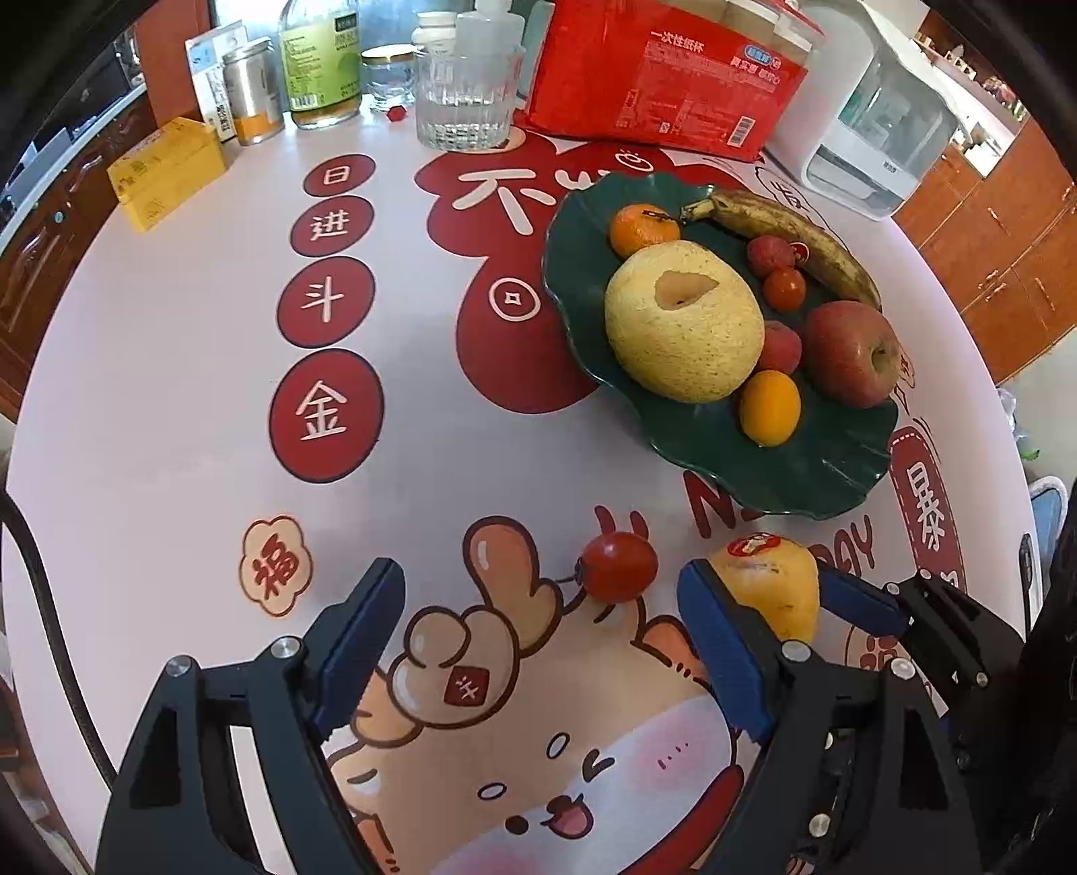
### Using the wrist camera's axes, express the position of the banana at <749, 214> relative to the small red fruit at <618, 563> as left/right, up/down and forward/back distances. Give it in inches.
right by 4.6, up by 7.9, forward by 3.2

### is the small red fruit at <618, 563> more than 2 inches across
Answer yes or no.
No

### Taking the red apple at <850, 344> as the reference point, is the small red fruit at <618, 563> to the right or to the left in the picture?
left

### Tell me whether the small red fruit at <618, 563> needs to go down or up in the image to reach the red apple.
up

